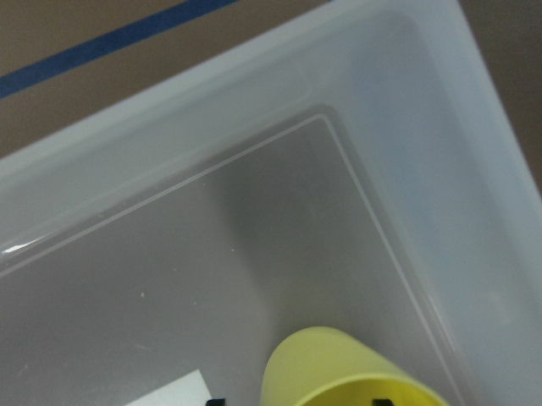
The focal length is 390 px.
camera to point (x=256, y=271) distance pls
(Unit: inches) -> 8.2 in
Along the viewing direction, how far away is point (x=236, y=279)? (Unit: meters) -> 0.207 m
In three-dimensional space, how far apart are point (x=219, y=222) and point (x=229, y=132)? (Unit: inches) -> 1.9 in
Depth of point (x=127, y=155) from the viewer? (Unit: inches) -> 7.9 in
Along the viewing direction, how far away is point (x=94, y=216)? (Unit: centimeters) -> 19.9 cm
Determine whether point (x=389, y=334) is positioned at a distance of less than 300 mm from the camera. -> Yes
